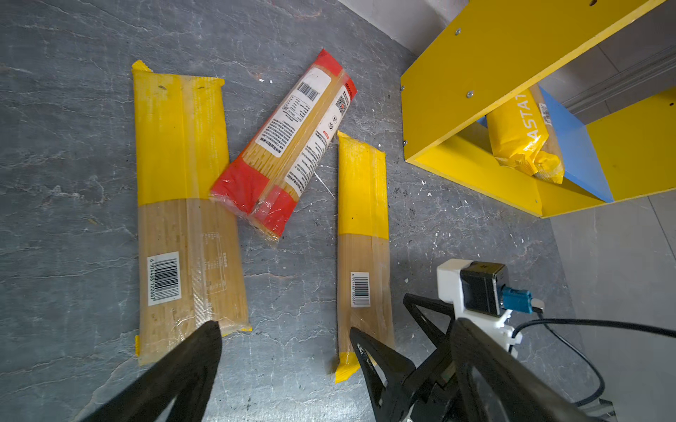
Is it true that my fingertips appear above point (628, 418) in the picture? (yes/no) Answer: Yes
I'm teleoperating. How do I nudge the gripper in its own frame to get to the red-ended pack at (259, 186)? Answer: Left by 8.7 cm, down by 2.1 cm and forward by 18.8 cm
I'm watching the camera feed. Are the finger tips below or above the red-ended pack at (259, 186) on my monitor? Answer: Below
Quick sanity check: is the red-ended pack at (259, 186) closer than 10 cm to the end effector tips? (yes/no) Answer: No
